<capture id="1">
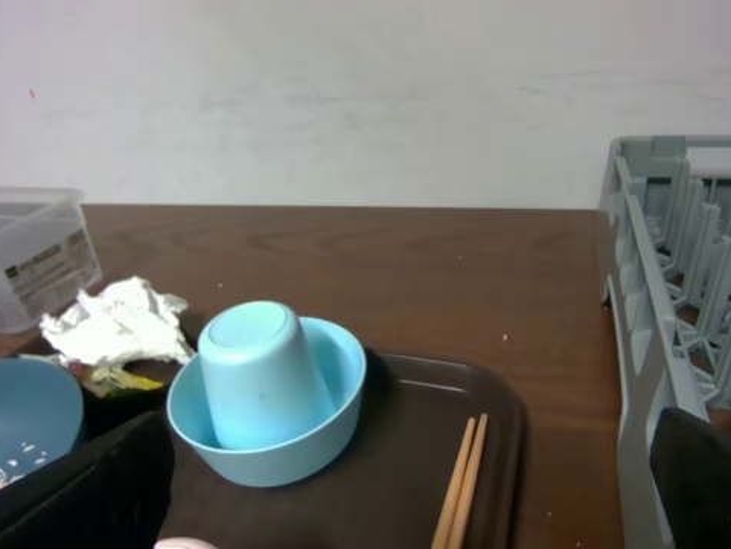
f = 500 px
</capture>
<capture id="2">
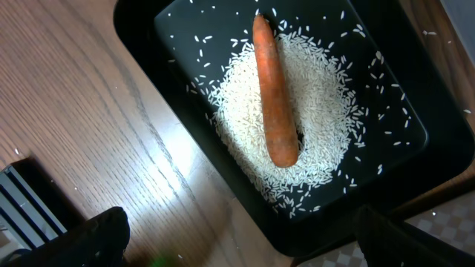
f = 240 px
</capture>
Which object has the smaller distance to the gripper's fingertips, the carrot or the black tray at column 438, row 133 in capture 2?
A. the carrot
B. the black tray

A

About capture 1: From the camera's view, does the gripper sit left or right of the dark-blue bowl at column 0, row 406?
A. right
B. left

A

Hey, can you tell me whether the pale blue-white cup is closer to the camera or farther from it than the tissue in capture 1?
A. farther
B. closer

B

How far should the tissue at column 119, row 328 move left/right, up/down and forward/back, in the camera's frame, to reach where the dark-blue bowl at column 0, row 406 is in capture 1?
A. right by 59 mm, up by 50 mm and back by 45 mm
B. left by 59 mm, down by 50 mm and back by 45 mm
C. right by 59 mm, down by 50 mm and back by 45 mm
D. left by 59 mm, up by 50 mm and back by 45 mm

B

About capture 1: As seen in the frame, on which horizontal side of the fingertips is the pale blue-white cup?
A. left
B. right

A

